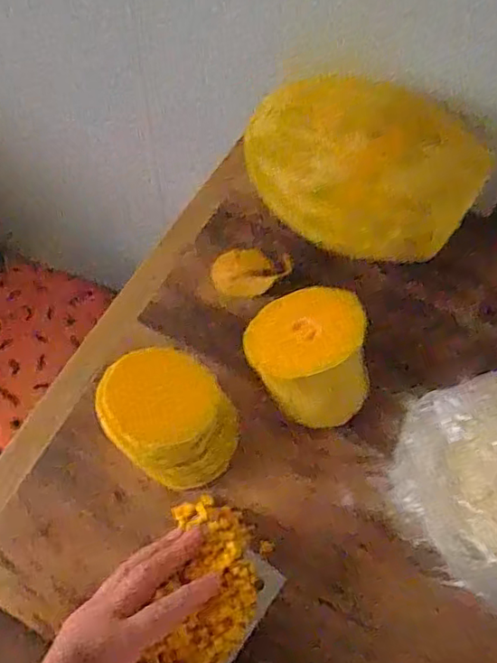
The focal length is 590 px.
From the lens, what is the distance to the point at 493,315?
0.55 metres

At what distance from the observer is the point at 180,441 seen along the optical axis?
1.413 feet

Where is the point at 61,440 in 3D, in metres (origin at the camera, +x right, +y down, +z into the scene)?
(-0.153, 0.089, 0.475)

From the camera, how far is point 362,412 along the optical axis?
1.605 ft

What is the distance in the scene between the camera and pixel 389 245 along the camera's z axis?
47.9 centimetres

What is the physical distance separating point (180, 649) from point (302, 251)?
0.34 meters

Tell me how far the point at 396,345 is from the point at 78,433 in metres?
0.28

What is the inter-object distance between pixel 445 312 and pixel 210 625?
1.087 ft

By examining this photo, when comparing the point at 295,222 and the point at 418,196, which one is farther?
the point at 295,222

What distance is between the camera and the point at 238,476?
0.47 meters

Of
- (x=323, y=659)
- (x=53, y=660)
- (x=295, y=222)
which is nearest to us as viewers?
(x=53, y=660)

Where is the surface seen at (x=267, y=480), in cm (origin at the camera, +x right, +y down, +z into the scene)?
(1.5, 11.8, 47.0)

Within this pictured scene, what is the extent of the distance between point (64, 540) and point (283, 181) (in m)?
0.33

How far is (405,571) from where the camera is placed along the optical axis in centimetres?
44.4

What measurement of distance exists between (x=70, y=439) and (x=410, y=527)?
0.28m

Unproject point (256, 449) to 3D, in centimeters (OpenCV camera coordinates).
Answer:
(0.6, 9.5, 47.7)

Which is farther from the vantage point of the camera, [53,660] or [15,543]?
[15,543]

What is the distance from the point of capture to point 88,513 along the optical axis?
0.45m

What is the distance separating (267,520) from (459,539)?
0.450 feet

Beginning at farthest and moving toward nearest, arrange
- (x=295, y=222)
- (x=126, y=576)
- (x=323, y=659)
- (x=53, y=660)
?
1. (x=295, y=222)
2. (x=323, y=659)
3. (x=126, y=576)
4. (x=53, y=660)

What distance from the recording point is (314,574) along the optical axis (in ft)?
1.47

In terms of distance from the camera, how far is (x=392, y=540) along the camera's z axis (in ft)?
1.48

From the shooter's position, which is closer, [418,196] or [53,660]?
[53,660]
